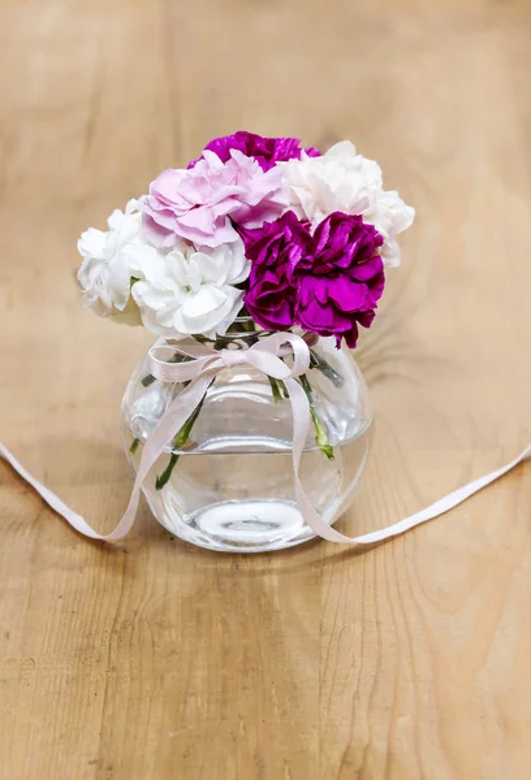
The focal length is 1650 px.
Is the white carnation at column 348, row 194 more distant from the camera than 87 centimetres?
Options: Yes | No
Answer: No
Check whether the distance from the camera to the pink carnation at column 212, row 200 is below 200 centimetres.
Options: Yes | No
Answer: Yes
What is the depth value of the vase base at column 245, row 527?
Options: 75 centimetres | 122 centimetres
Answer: 75 centimetres
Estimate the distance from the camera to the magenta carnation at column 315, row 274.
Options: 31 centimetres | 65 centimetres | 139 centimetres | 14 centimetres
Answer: 65 centimetres
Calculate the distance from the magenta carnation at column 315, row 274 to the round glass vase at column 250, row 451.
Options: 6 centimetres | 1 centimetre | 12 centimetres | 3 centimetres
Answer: 12 centimetres
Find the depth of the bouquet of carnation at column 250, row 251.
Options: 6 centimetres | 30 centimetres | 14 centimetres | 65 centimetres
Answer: 65 centimetres
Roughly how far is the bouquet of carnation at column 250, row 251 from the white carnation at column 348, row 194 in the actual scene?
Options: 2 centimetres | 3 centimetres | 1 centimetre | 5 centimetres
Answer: 5 centimetres
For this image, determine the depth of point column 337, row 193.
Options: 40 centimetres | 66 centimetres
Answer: 66 centimetres
